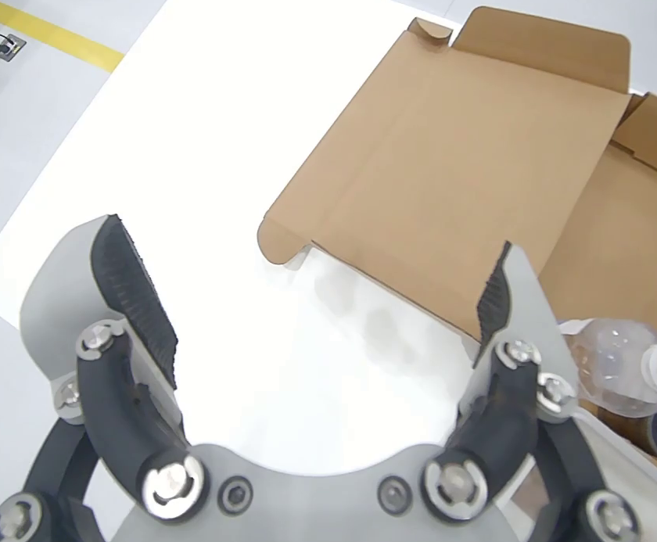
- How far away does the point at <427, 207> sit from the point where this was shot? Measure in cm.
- 38.3 cm
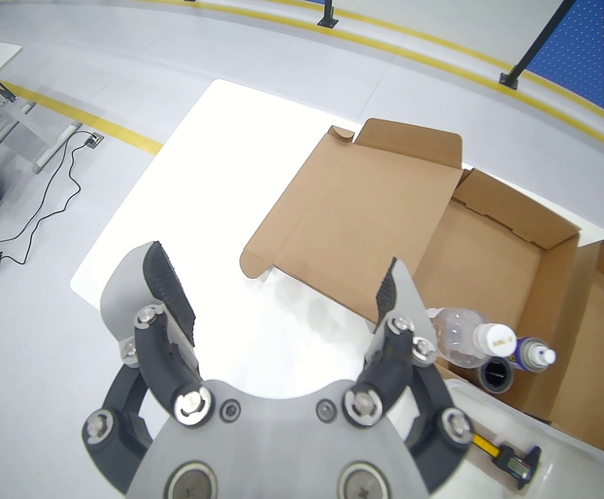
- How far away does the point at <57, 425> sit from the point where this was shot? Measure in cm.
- 104.7 cm
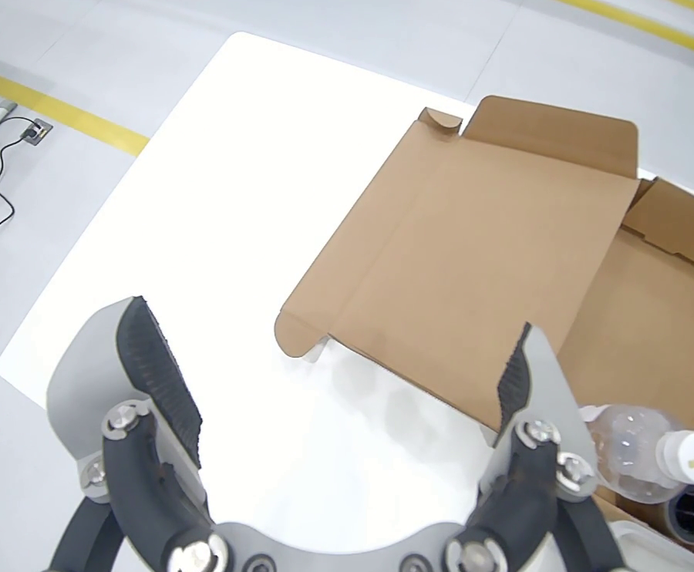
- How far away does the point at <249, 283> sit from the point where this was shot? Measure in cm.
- 45.0 cm
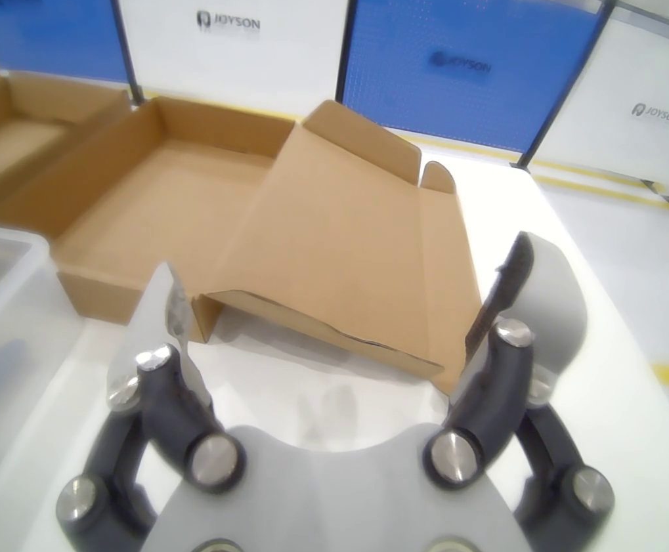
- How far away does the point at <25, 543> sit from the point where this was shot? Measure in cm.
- 18.8 cm
